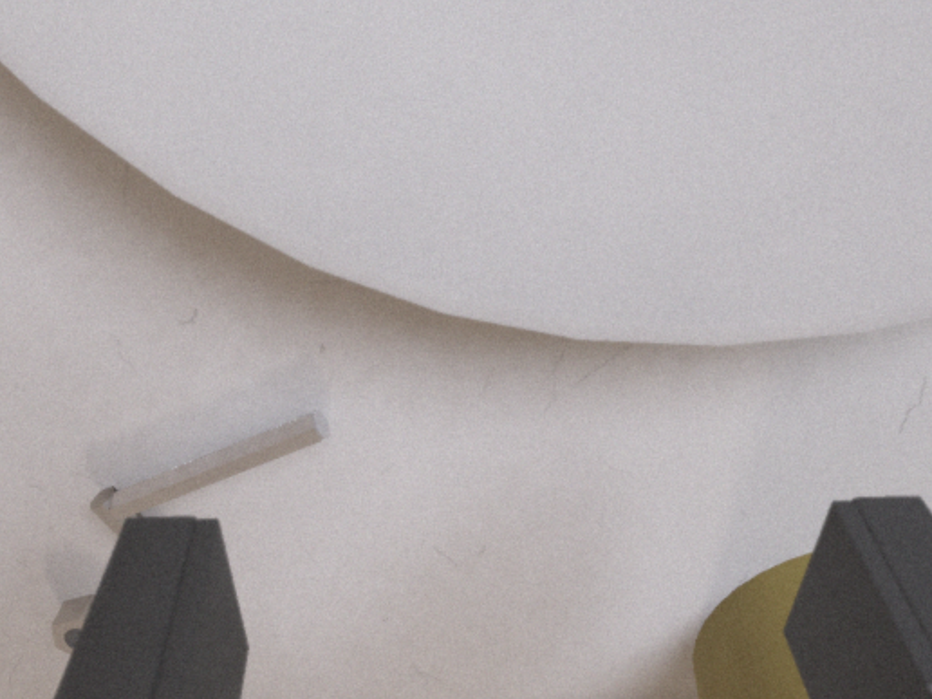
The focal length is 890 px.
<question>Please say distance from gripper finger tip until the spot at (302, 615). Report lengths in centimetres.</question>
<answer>10.4 centimetres</answer>
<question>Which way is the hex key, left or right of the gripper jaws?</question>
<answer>left</answer>
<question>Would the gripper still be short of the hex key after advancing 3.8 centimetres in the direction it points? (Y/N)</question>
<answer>Y</answer>
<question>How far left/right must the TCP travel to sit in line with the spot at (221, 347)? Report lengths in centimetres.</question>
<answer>left 4.3 centimetres</answer>
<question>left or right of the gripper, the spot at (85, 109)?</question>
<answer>left</answer>
